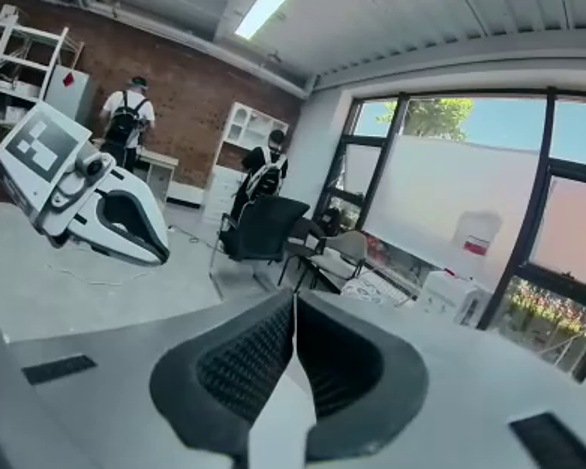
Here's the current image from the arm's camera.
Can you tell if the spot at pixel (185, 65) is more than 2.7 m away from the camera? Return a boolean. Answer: true
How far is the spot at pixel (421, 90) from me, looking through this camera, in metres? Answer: 3.220 m
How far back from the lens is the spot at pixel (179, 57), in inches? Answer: 158.1 in
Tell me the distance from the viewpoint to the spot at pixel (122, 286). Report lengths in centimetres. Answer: 231.2 cm
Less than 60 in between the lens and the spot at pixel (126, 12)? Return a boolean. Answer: false
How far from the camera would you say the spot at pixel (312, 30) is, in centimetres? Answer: 304.9 cm
